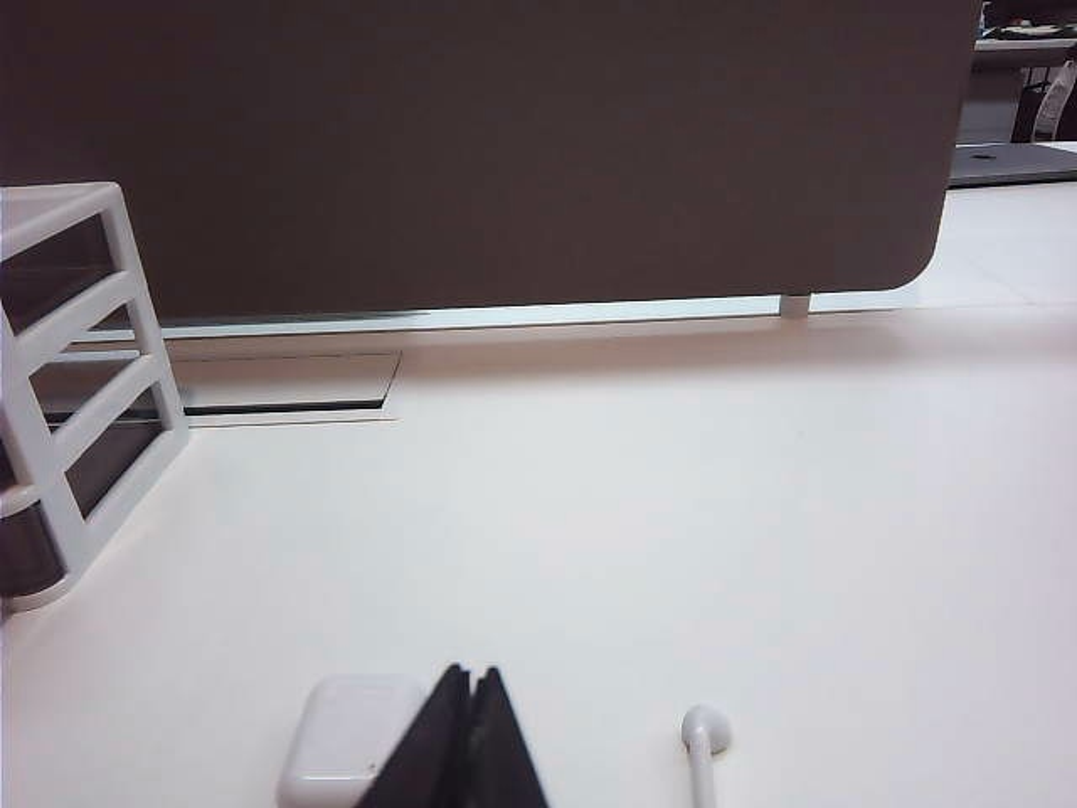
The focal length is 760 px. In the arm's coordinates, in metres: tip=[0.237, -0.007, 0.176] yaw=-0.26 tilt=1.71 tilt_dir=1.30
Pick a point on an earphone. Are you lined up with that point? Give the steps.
Earphone: at (705, 741)
Going straight down, the gripper lands: below the image
Gap right in the image ~ 0.059 m
Gap up in the image ~ 0.128 m
Image right, in the arm's axes = (cos(yaw), sin(yaw)) = (cos(-0.26), sin(-0.26)) = (0.966, -0.257)
Image up, in the arm's axes = (-sin(yaw), cos(yaw)) = (0.257, 0.966)
Move = gap right * image right + gap up * image up = 0.059 * (0.966, -0.257) + 0.128 * (0.257, 0.966) = (0.090, 0.108) m
Goal = tip + move = (0.237, -0.007) + (0.090, 0.108) = (0.327, 0.101) m
Distance to move = sqrt(0.090**2 + 0.108**2) = 0.141 m
Lined up (within 0.02 m)? 0.141 >= 0.02, so no
